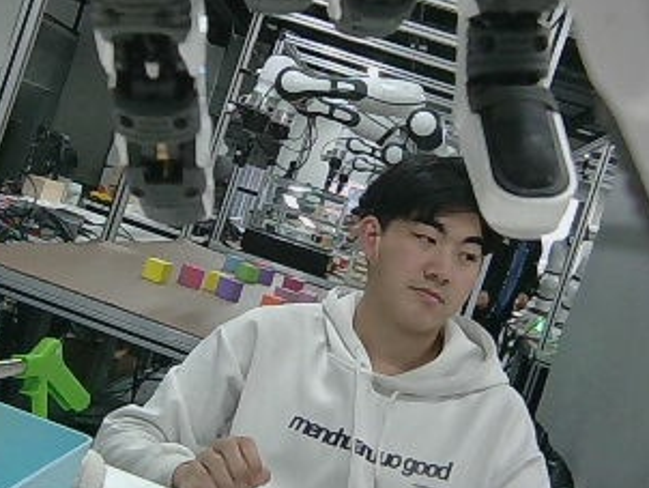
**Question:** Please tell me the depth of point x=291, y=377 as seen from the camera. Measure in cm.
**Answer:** 138 cm.

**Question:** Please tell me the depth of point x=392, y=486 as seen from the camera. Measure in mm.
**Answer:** 1310 mm.

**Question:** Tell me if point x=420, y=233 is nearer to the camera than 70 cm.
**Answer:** No.

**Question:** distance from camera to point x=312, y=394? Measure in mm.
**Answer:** 1362 mm.

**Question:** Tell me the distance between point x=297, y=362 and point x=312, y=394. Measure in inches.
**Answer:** 2 in.

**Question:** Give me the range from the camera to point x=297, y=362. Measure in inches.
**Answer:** 55 in.

